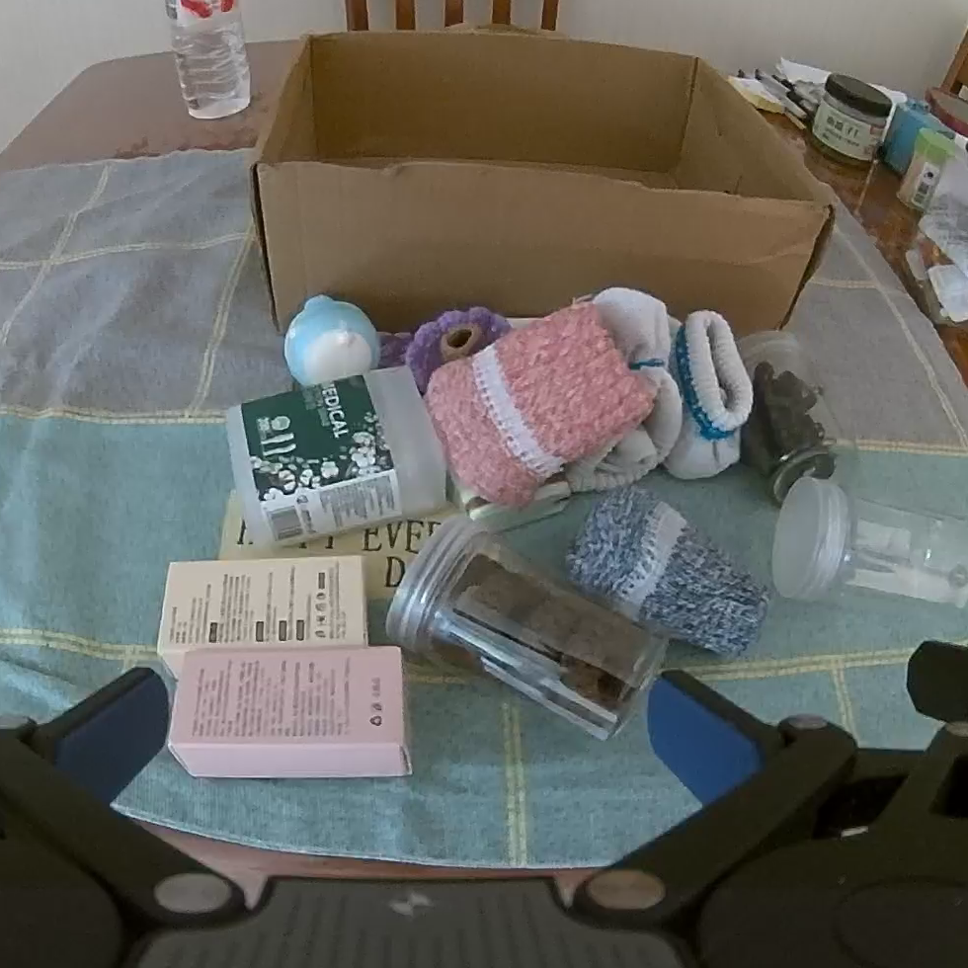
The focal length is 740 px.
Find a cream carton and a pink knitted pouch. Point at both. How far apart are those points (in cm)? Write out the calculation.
Cream carton: pixel (264, 613), depth ≈ 26.5 cm
Pink knitted pouch: pixel (529, 404), depth ≈ 27.9 cm
Offset in the image plane ≈ 12.7 cm
Depth offset = 27.9 − 26.5 = 1.4 cm
Straight-line distance = √(offset in the image plane² + depth offset²) = √(12.7² + 1.4²) = 12.8 cm
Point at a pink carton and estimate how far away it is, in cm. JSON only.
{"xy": [294, 710], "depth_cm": 23.5}
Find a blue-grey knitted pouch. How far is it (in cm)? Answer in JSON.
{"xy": [663, 572], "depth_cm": 25.2}
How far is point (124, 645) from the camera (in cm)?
28.0
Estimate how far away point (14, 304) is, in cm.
41.4
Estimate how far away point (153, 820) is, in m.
0.24
